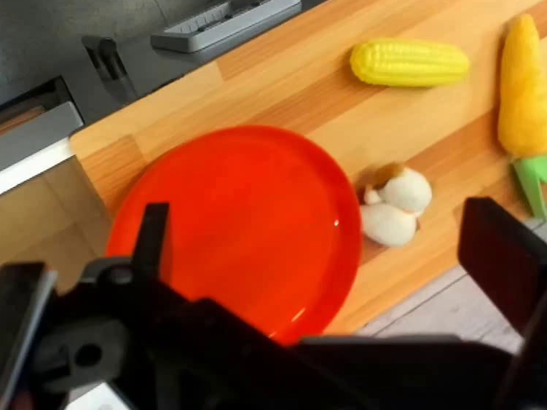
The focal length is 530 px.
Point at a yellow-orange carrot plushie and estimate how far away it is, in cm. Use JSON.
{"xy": [526, 94], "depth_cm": 39.6}
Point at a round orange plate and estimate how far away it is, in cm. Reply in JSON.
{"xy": [242, 211], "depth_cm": 36.9}
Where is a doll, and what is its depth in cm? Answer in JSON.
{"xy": [395, 207], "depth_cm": 37.7}
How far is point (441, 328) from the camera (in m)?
0.40
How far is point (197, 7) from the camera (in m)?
0.90
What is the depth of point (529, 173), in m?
0.43
